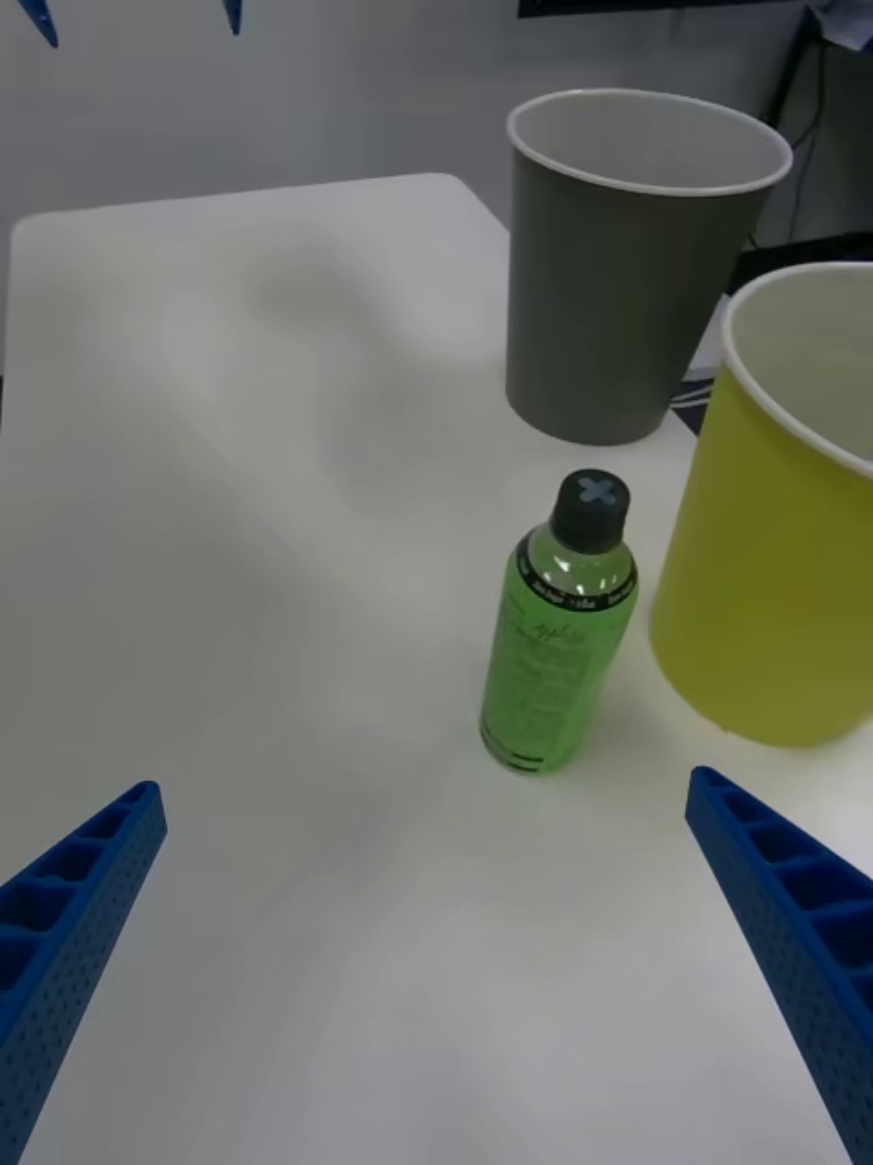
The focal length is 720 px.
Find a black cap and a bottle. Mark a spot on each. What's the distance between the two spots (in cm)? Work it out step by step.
Black cap: at (586, 512), depth ≈ 29.5 cm
Bottle: at (568, 596), depth ≈ 31.6 cm
Offset across the image ≈ 3.5 cm
Depth offset = 31.6 − 29.5 = 2.1 cm
Distance = √(offset across the image² + depth offset²) = √(3.5² + 2.1²) = 4.1 cm
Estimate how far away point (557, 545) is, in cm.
31.9
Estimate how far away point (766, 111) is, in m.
2.111
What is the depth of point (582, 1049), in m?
0.343
